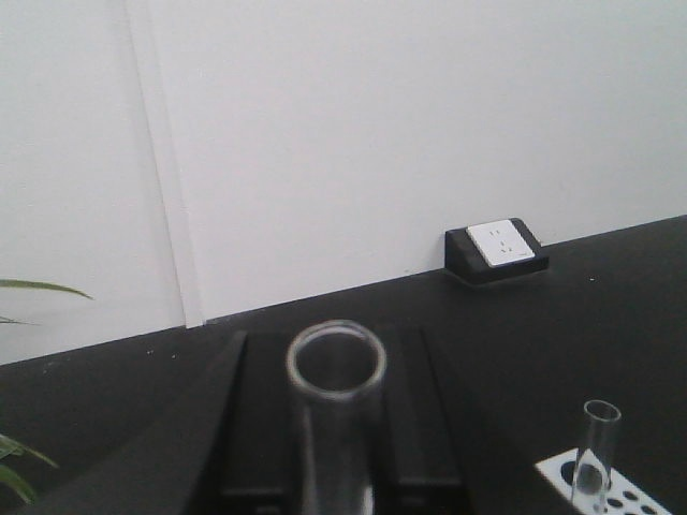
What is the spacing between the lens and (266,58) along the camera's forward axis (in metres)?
0.730

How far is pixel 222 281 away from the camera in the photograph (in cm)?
79.8

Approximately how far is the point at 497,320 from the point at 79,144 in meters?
0.604

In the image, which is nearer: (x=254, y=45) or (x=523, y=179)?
(x=254, y=45)

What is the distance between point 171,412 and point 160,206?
2.240 feet

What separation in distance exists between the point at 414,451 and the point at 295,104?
2.357 feet

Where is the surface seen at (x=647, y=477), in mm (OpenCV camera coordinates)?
(277, 213, 468)

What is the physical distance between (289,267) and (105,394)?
312 millimetres

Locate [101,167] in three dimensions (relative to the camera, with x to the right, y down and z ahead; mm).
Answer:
(-300, -88, 692)

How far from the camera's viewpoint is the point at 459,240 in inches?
35.27

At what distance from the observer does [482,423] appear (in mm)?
86

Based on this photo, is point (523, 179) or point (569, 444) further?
point (523, 179)

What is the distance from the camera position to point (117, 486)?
67mm

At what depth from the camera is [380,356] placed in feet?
0.305

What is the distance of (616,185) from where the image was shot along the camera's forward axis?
3.358ft

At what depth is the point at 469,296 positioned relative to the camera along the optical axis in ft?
2.698

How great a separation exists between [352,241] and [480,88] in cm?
32.3

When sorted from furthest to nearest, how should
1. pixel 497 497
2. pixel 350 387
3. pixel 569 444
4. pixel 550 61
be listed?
pixel 550 61 → pixel 569 444 → pixel 350 387 → pixel 497 497

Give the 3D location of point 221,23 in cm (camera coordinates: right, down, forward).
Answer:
(-14.5, -27.9, 69.7)

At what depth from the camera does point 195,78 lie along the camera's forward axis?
70.5 cm

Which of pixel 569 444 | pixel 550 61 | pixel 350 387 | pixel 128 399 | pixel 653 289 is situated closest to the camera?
pixel 350 387

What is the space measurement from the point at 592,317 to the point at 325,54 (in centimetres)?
52.4
